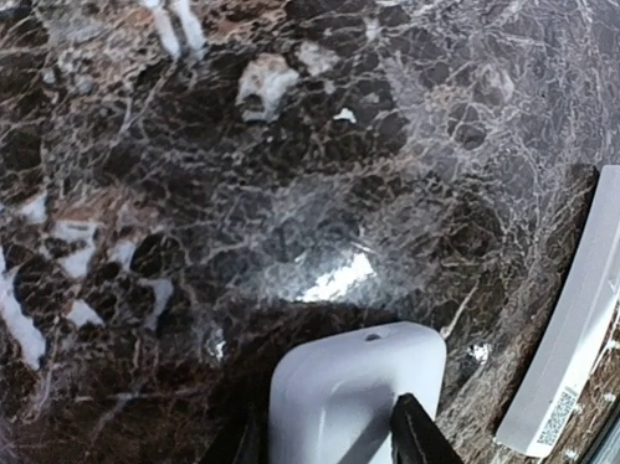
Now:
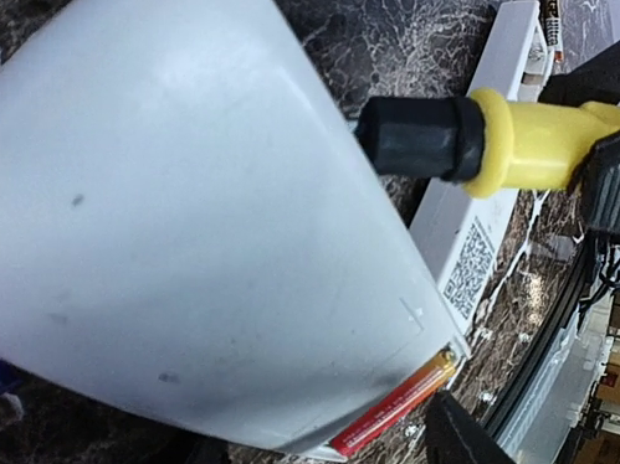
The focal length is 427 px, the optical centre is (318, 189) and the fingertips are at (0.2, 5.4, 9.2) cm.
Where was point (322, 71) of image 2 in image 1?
[471, 319]
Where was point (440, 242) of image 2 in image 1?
[538, 406]
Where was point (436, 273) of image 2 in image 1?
[533, 430]
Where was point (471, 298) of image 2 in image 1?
[557, 431]
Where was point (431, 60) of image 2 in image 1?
[546, 258]
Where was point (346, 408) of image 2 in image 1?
out of view
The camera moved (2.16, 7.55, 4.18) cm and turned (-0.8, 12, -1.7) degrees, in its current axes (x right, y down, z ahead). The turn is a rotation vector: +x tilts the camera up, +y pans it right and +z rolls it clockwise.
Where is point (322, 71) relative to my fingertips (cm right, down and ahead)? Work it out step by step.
In image 1: (471, 319)
Lens distortion: noticeable, but triangulation still works here
Without the rotation = (471, 319) rotated by (0.8, -12, 1.7) degrees = (372, 309)
Parallax in y = 309 - 71 = 238 px
Pixels from centre = 309 - 189 = 120 px
Depth = (focal length * move down - pixels from centre * move ahead) / parallax = (427 * 7.55 - 120 * 4.18) / 238 = (3223.85 - 501.6) / 238 = 2722.25 / 238 = 11.4 cm
Right of the camera = (x - centre x) * depth / focal length = (322 - 318) * 11.4 / 427 = 0.1 cm
Down from the camera = (y - centre y) * depth / focal length = (71 - 189) * 11.4 / 427 = -3.2 cm
Offset = (right, down, depth) - fingertips = (0.1, -3.2, 11.4) - (0.2, 5.4, 9.2) = (-0.1, -8.6, 2.2) cm
If I closed now, would that point be between the fingertips? no
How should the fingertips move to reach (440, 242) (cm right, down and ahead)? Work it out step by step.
In image 1: (538, 406)
Lens distortion: too large to triangulate
Depth: about 12.6 cm
Right of the camera = (x - centre x) * depth / focal length = (440 - 318) * 12.6 / 427 = 3.6 cm
Down from the camera = (y - centre y) * depth / focal length = (242 - 189) * 12.6 / 427 = 1.6 cm
Offset = (right, down, depth) - fingertips = (3.6, 1.6, 12.6) - (0.2, 5.4, 9.2) = (3.4, -3.8, 3.4) cm
If I closed now, would that point be between the fingertips? no
